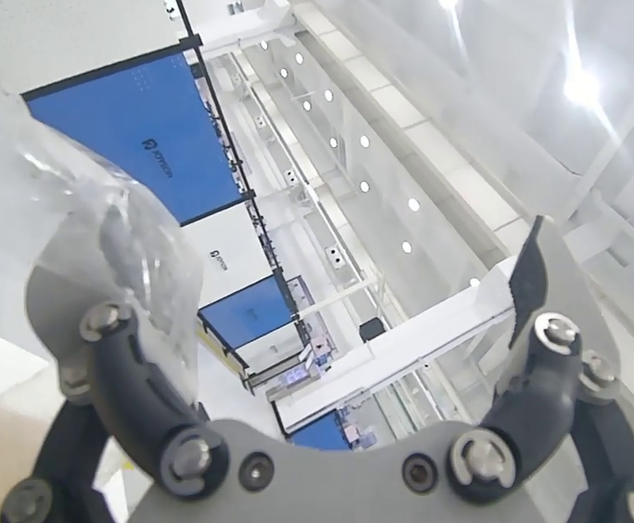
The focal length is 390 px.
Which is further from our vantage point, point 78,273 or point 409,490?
point 78,273

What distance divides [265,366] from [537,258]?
579.7cm

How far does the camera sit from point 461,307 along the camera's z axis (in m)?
5.456

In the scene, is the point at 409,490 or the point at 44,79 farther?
the point at 44,79

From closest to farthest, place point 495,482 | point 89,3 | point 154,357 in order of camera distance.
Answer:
point 495,482 → point 154,357 → point 89,3

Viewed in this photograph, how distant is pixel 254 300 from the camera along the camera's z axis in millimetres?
4455

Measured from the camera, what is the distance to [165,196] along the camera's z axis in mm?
2970

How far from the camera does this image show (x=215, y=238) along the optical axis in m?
3.528

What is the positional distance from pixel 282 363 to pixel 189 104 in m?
4.046

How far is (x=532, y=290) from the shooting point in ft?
0.329

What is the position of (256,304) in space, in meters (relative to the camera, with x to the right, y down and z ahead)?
(-0.666, 0.479, 4.523)

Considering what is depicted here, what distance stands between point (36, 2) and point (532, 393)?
2.474 meters

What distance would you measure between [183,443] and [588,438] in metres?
0.077

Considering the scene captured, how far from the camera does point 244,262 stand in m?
3.930

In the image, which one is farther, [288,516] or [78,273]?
[78,273]

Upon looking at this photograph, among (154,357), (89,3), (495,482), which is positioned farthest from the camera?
(89,3)

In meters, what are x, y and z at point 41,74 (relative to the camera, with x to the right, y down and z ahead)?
(-1.482, -0.986, 1.962)

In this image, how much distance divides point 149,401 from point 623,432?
0.297ft

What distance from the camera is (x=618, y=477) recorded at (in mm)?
70

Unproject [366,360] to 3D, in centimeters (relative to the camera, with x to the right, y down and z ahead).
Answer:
(69.8, 137.4, 564.4)

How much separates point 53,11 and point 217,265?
8.056 ft

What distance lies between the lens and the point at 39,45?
1848 millimetres

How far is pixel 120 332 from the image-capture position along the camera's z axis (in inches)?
3.26
